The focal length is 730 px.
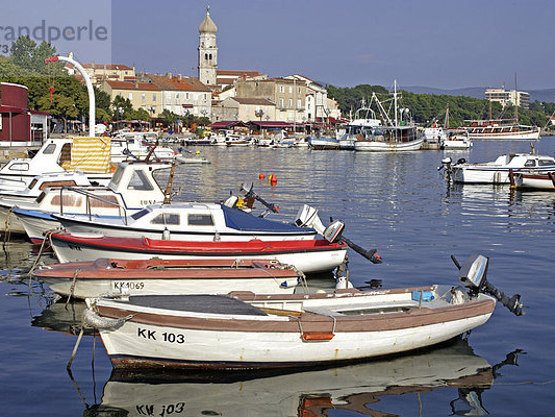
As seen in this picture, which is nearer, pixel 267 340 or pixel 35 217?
pixel 267 340

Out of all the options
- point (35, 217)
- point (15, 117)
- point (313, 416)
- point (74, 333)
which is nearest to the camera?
point (313, 416)

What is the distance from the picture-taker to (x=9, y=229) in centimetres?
2587

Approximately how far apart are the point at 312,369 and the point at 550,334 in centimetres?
607

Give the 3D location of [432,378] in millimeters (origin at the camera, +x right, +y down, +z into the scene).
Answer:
(2868, 3148, 13506)

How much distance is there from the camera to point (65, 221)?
823 inches

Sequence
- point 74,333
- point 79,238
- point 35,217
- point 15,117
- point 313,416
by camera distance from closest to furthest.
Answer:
point 313,416, point 74,333, point 79,238, point 35,217, point 15,117

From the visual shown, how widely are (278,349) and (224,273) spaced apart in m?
4.18

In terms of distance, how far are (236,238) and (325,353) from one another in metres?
6.74

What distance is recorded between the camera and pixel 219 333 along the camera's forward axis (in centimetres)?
1255

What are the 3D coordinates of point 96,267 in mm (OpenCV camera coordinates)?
(-4150, 1348, 16611)

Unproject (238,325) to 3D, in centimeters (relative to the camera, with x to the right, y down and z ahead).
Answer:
(-66, 202, 1254)

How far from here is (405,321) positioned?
1374 cm

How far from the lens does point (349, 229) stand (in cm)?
3024

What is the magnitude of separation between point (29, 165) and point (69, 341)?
1945cm

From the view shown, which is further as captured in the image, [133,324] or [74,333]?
[74,333]

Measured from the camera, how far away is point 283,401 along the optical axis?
40.1 ft

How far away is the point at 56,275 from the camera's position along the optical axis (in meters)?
16.2

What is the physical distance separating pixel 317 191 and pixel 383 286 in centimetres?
2696

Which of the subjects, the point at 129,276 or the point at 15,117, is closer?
the point at 129,276

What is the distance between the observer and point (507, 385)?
44.1 feet

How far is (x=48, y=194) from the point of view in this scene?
2409 cm

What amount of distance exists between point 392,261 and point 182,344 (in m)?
12.3
